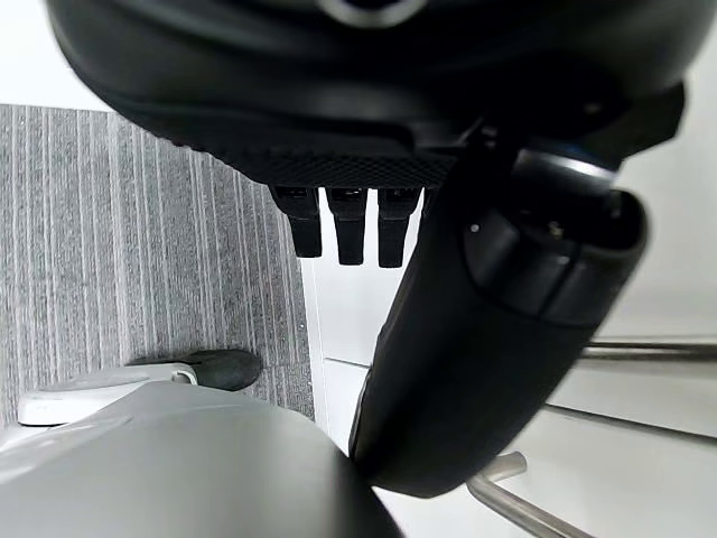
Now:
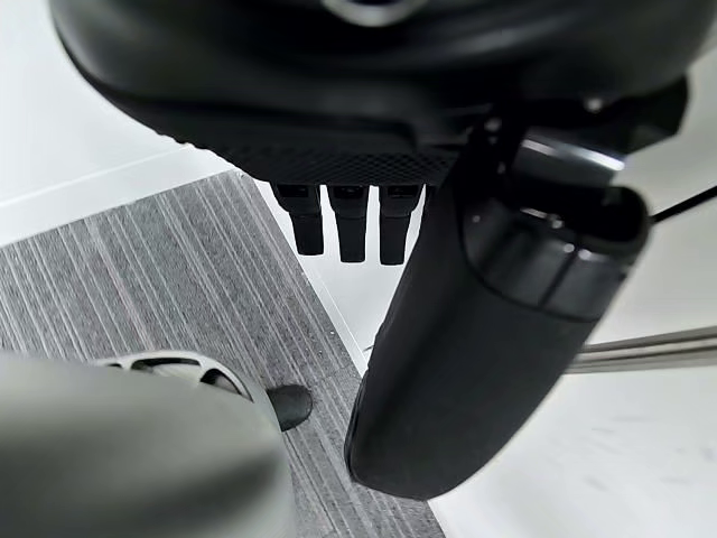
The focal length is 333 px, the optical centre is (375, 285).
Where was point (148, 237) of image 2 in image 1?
[162, 159]
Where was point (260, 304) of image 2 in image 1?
[245, 270]
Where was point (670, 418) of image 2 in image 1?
out of view
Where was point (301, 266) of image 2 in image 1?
hidden
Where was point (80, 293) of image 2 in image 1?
[70, 185]
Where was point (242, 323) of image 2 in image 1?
[220, 281]
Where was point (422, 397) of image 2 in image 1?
on the gripper
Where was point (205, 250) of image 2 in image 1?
[213, 196]
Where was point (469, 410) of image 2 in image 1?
on the gripper
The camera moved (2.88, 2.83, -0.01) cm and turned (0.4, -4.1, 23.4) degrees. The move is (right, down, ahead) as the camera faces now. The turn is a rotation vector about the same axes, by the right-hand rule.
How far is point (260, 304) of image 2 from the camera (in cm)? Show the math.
In image 1: (245, 270)
Lens distortion: small
Corrected for the turn = (245, 270) rotated by (-0.4, 4.1, -23.4) degrees = (276, 319)
Disparity in x = 276 − 260 = 16 px
Pixels from centre = 276 − 375 = -99 px
Depth = (focal length × move right − pixels from centre × move ahead) / disparity = (333 × 2.88 − (-99) × (-0.01)) / 16 = (959.04 − 0.99) / 16 = 958.05 / 16 = 59.9 cm
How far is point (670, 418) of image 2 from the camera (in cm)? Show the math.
In image 1: out of view, so can't triangulate
Depth by eye ≈ 11.9 cm
